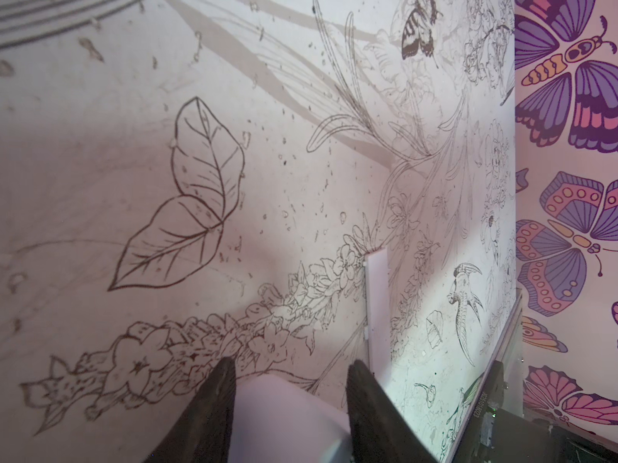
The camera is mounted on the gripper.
### Tell me the distance from the viewpoint to pixel <269, 435>.
(A) 82 millimeters (B) 40 millimeters
A

### In terms of distance from the camera, does pixel <176, 288> exceed pixel <295, 91>?
(A) No (B) Yes
A

### For this image, is the camera closer to pixel <331, 318> or not, when compared with pixel <427, 102>?
(A) No (B) Yes
B

### Which of pixel <30, 191> and pixel <334, 92> is at the front, depth-wise?
(A) pixel <30, 191> (B) pixel <334, 92>
A

### Let me check the distance from pixel <334, 92> to pixel <176, 288>.
(A) 119 millimeters (B) 234 millimeters
A

